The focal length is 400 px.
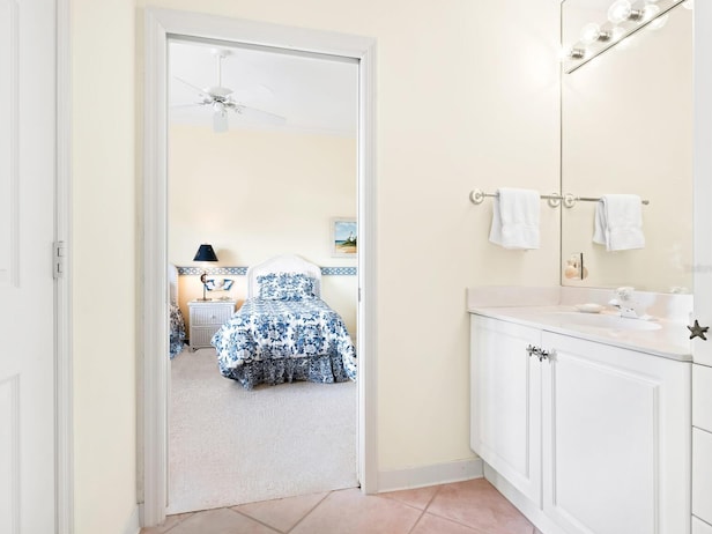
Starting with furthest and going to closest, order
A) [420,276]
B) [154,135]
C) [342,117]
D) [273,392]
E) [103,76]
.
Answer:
[342,117], [273,392], [420,276], [154,135], [103,76]

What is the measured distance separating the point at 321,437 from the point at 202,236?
3.72 meters

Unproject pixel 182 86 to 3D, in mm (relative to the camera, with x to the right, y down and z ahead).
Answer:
(-1771, -1843, 4060)

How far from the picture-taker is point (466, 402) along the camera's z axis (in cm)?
212

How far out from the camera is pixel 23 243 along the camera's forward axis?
3.03 ft

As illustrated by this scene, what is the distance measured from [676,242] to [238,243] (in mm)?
4850

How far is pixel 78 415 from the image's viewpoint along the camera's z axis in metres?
1.12

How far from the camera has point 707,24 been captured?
107cm

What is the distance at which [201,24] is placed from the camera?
1.78 metres

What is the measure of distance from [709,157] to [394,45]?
4.79 feet

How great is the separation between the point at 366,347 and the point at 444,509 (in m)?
0.83

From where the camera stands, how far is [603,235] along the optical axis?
2.06 metres

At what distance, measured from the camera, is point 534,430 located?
1.65m

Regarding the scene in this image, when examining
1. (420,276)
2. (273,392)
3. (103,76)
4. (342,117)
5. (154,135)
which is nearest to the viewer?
(103,76)

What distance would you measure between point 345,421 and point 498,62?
8.20ft

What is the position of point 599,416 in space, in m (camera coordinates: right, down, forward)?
(0.82, 0.51, 1.34)

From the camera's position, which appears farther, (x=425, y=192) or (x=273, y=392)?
(x=273, y=392)

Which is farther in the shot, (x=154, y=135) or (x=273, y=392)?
(x=273, y=392)

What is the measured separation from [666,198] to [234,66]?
3.38 m

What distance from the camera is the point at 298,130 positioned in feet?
18.1

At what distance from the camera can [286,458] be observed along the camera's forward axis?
2325 millimetres

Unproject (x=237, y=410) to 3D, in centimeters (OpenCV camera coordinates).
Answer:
(-91, 111, 306)

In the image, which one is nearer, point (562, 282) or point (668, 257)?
point (668, 257)
